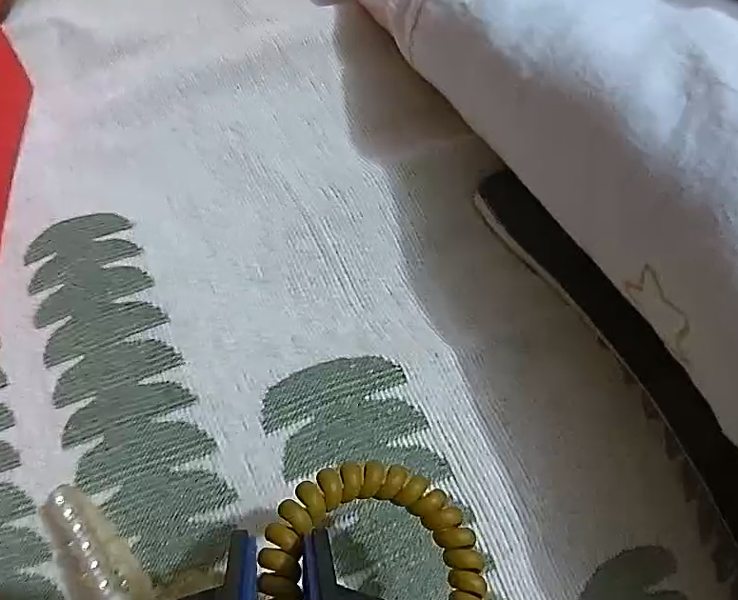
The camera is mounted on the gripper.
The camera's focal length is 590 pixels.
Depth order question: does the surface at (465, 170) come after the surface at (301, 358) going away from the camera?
yes
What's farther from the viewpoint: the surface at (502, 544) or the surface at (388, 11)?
the surface at (388, 11)
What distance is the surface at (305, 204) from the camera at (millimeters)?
226 mm
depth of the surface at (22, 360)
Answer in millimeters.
185 mm
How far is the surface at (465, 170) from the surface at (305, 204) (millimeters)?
67 mm
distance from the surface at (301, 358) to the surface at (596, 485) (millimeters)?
108 mm
